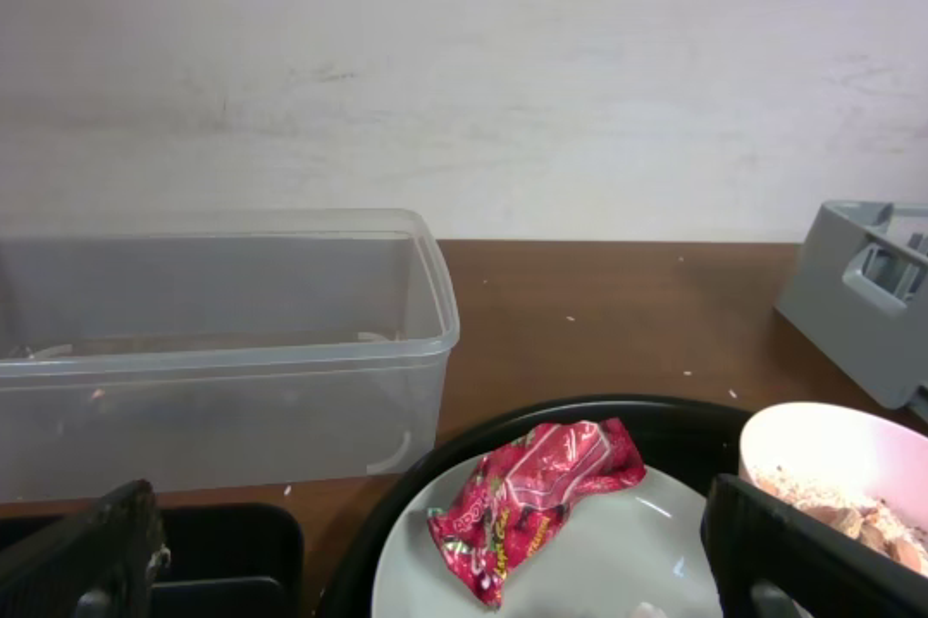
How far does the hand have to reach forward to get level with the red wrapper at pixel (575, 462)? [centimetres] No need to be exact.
The red wrapper at pixel (575, 462) is 14cm ahead.
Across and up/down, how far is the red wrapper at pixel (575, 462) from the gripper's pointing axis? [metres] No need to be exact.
Move 0.07m right and 0.12m down.
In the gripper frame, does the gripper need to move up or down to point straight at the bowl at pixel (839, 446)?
Move down.
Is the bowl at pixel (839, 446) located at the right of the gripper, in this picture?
Yep.
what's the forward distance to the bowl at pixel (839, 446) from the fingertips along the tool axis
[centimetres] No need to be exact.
The bowl at pixel (839, 446) is 17cm ahead.
